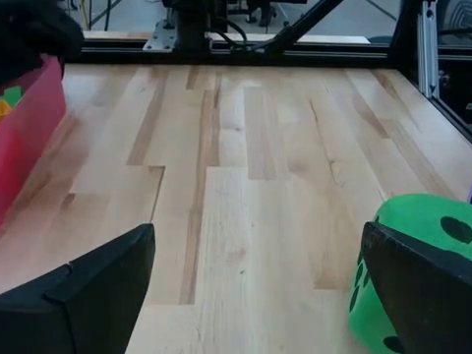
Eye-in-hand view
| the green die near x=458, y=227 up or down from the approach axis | down |
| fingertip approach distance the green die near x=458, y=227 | 5.9cm |
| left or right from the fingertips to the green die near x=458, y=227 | right |
